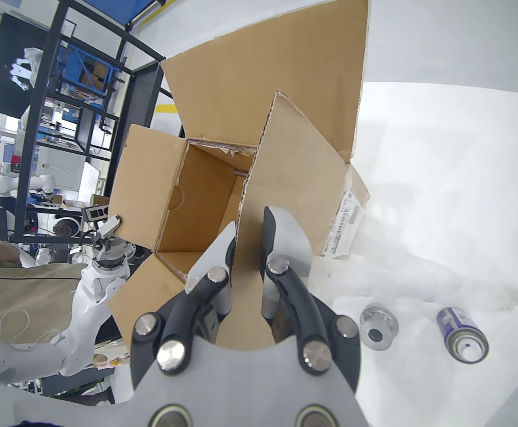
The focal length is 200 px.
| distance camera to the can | 21.3 centimeters |
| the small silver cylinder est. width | 6.6 centimeters |
